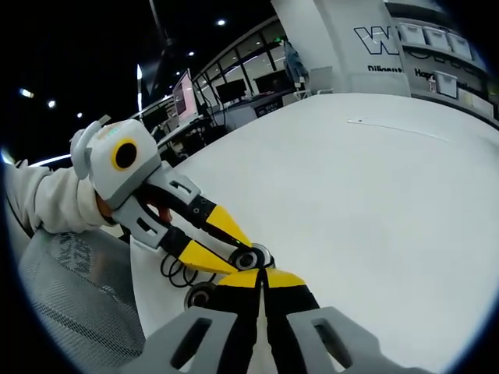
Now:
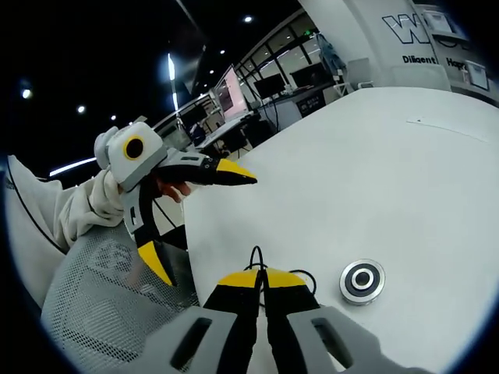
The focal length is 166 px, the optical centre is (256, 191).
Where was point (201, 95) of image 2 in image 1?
[165, 97]
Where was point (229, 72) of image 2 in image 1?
[185, 76]
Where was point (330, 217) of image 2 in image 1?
[241, 208]
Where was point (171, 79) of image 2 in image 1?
[138, 78]
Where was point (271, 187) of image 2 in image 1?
[202, 184]
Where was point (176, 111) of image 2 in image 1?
[140, 112]
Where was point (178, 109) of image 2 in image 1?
[141, 110]
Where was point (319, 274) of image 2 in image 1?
hidden
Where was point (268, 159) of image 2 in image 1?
[207, 160]
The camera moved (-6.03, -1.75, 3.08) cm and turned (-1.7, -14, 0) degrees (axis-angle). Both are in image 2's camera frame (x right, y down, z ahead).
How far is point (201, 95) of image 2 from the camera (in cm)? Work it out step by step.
In image 1: (165, 97)
Lens distortion: too large to triangulate
Depth by eye ~ 444.6 cm
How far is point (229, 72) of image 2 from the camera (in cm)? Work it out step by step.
In image 1: (185, 76)
Lens distortion: too large to triangulate
Depth by eye ~ 59.2 cm
